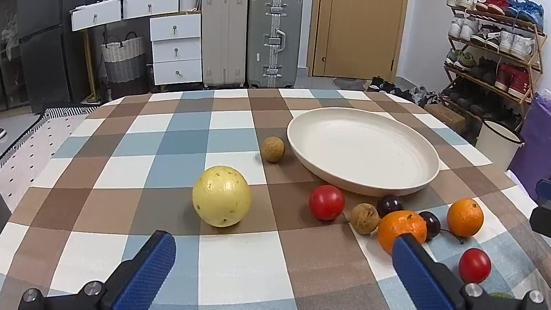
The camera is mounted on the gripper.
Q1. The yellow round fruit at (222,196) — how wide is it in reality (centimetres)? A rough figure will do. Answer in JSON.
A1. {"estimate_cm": 5}

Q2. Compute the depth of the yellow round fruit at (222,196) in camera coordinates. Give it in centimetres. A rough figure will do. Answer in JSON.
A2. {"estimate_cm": 19}

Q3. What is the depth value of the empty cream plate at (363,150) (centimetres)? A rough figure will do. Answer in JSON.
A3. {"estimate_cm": 34}

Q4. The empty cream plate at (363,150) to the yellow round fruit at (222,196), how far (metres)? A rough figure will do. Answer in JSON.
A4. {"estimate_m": 0.22}

